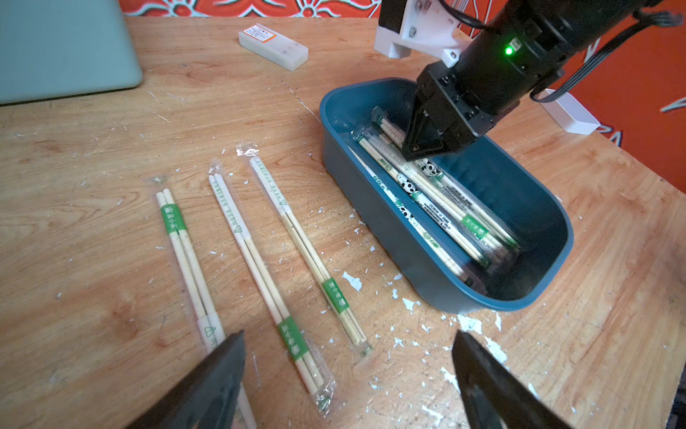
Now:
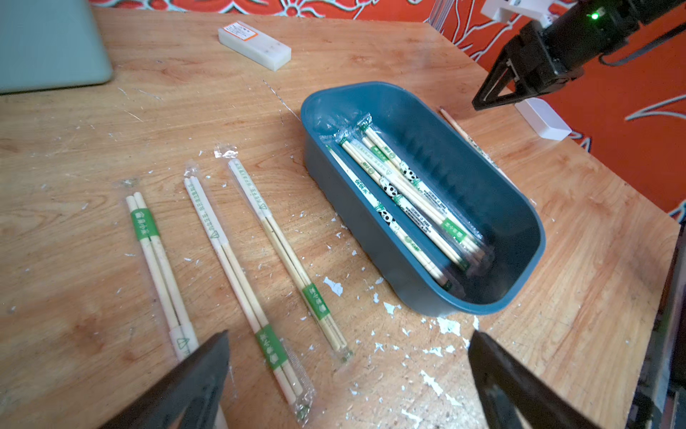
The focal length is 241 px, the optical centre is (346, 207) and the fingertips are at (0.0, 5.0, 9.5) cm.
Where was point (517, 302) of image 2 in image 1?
[542, 302]
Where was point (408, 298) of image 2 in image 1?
[428, 295]
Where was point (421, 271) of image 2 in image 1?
[441, 266]
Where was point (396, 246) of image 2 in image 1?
[416, 240]
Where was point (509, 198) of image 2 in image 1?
[533, 194]
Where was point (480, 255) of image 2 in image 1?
[502, 253]
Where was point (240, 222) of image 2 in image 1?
[261, 218]
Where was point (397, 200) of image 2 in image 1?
[415, 196]
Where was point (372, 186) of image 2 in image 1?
[389, 182]
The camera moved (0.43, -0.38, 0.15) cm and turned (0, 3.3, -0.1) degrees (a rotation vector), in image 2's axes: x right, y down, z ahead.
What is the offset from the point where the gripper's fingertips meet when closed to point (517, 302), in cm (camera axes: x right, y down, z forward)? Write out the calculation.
In image 1: (542, 302)
Lens distortion: small
Corrected for the turn = (542, 302) rotated by (0, -3.3, 0.1) degrees = (520, 298)
Parallax in y = 298 - 302 = -4 px, too small to triangulate
Depth by eye ≈ 25.6 cm
Right of the camera ≈ 18.3 cm
Down from the camera ≈ 9.5 cm
Offset = (right, down, depth) - fingertips = (18.3, 9.5, 25.6) - (0.0, 5.0, 9.5) = (18.3, 4.5, 16.1) cm
Would the fingertips close on that exact spot? no
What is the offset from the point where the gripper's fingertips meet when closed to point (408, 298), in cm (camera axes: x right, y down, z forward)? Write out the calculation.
In image 1: (428, 295)
Lens distortion: small
Corrected for the turn = (428, 295) rotated by (0, -3.3, 0.1) degrees = (413, 294)
Parallax in x = 413 - 408 = 5 px, too small to triangulate
Depth by eye ≈ 20.3 cm
Right of the camera ≈ 5.3 cm
Down from the camera ≈ 7.2 cm
Offset = (right, down, depth) - fingertips = (5.3, 7.2, 20.3) - (0.0, 5.0, 9.5) = (5.3, 2.2, 10.8) cm
Would the fingertips close on that exact spot? no
